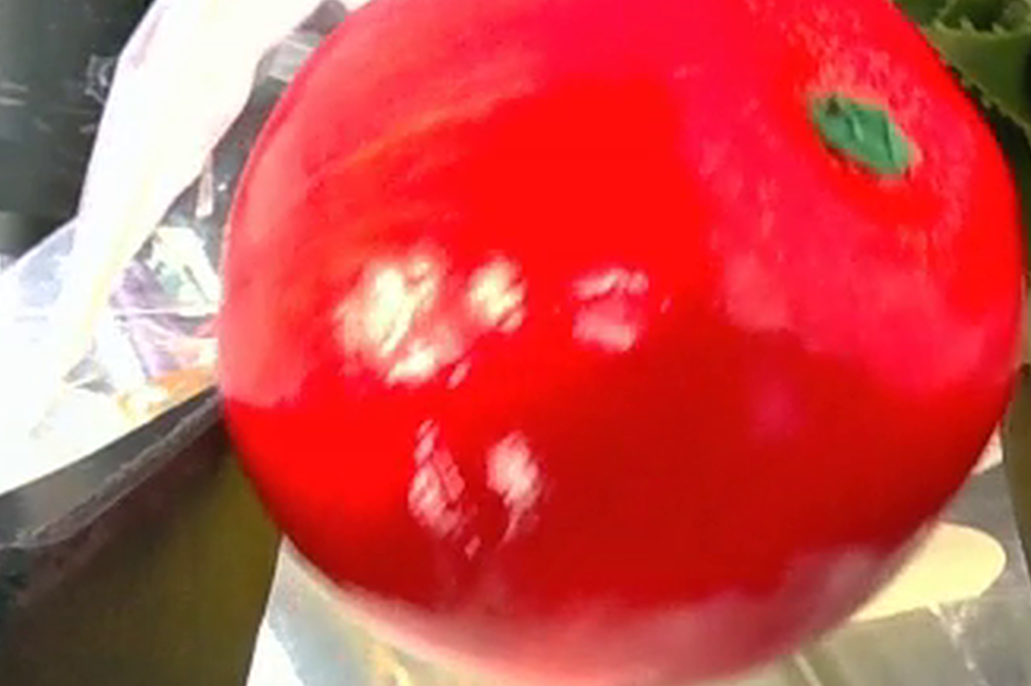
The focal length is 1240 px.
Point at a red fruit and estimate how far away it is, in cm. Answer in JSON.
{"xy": [608, 368], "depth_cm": 9.4}
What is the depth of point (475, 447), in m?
0.096
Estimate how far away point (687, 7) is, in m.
0.101
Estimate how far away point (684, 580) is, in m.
0.100
